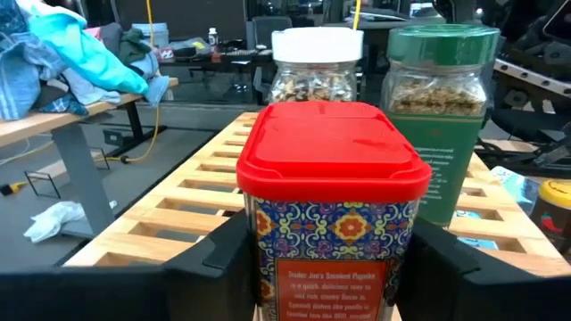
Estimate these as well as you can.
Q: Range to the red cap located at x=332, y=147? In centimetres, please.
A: I'd estimate 7.1 centimetres.
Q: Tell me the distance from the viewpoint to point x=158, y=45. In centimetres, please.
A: 225.0 centimetres from the camera.
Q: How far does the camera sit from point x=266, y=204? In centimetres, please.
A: Maybe 6.7 centimetres.
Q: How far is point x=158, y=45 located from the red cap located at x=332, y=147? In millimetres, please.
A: About 2583 millimetres, straight-line.
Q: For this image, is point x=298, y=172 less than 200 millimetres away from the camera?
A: yes
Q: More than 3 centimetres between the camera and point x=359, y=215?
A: yes
